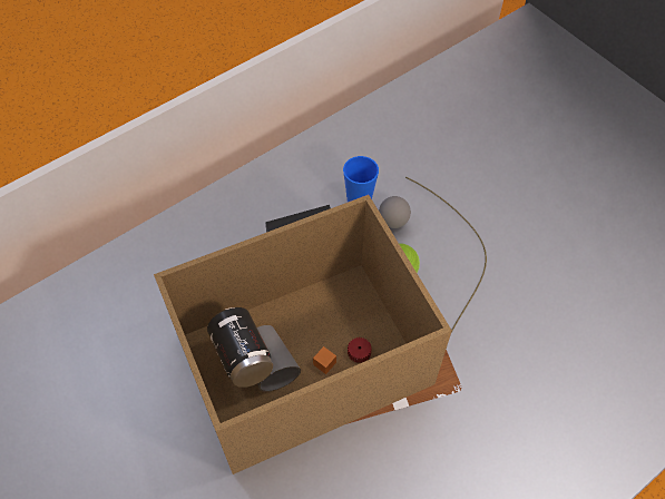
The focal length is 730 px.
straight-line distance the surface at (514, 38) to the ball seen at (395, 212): 0.67 metres.
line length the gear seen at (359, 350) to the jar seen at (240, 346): 0.25 metres.
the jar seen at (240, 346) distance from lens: 1.23 metres.
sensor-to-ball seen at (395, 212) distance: 1.49 metres.
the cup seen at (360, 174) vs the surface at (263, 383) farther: The cup seen at (360, 174).
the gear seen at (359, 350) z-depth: 1.36 metres.
